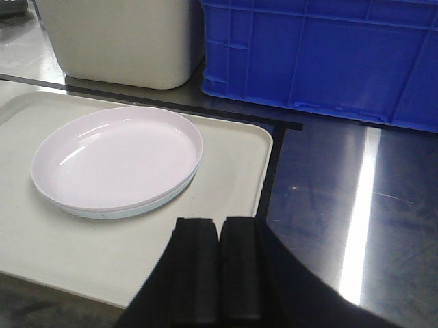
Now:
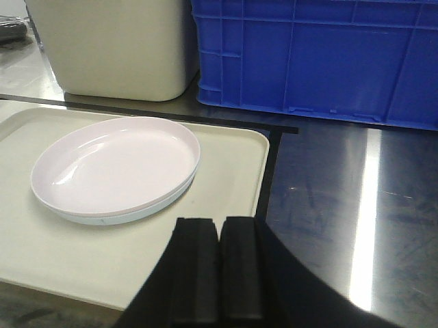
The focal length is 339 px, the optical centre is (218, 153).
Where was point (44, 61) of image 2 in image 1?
[44, 40]
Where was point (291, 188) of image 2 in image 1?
[293, 188]
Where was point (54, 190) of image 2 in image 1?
[54, 182]
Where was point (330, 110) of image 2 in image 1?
[336, 107]
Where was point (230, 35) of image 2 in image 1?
[238, 25]
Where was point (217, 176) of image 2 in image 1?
[219, 172]
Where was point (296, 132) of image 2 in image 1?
[300, 128]
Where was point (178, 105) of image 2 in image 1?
[182, 94]
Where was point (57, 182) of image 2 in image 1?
[58, 173]
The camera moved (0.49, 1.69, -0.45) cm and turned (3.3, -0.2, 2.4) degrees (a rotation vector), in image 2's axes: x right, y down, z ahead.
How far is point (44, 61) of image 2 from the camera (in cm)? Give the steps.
Match in image 1: (44, 40)
Lens distortion: small
With the camera's turn undone = (44, 40) rotated by (-3.3, 0.2, -2.4) degrees = (44, 69)
Parallax in y = 69 - 61 = 8 px, too small to triangulate
Depth by eye ~ 72.1 cm
